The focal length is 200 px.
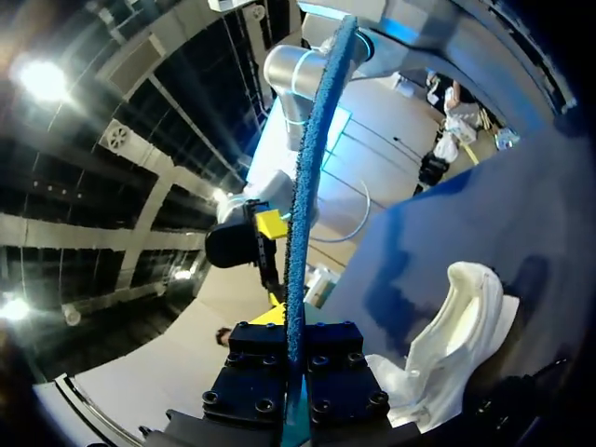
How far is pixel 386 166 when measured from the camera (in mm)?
2124

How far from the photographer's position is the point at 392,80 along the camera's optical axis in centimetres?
192.4

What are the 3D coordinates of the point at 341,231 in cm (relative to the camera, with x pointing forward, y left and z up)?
(220.1, -51.0, -3.9)

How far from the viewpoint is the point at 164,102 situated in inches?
100.82

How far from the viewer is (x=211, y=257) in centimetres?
28.2

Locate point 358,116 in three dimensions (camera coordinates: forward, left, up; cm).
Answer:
(213.7, -78.5, 141.6)

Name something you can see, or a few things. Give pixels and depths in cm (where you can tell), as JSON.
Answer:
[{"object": "insole", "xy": [307, 186], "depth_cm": 6.2}, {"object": "shoe", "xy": [456, 326]}]

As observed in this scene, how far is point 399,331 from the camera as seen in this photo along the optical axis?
1.103 ft

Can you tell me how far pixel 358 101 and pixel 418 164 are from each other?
1.139 meters

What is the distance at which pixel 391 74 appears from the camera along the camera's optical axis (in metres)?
0.431

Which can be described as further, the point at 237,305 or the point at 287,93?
the point at 237,305

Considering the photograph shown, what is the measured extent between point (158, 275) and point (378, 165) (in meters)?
6.036

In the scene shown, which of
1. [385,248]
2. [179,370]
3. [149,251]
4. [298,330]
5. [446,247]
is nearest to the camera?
[298,330]

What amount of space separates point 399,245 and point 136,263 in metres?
5.484

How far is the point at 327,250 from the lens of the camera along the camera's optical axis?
7.294ft

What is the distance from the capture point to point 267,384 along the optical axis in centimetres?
5.6

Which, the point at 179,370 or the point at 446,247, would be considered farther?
the point at 179,370

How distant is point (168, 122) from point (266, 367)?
442.1cm
